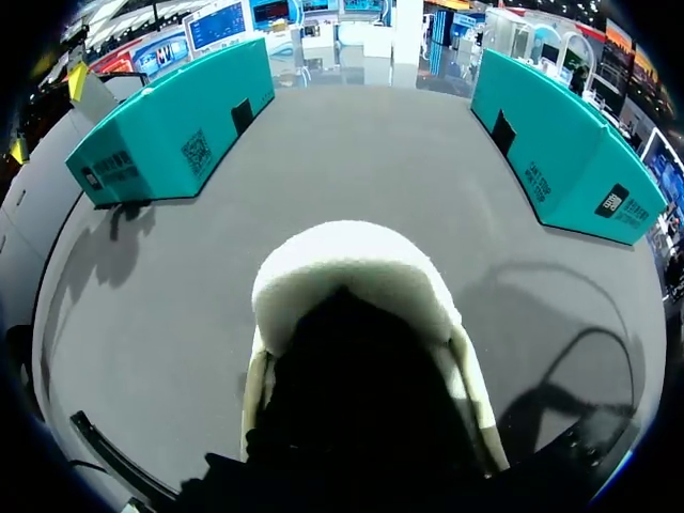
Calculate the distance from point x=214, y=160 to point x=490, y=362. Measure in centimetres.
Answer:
35 cm.
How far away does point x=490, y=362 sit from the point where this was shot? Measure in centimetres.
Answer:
12 cm.
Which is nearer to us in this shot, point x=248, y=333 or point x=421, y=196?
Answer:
Point x=248, y=333.
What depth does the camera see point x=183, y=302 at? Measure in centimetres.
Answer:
15 cm.
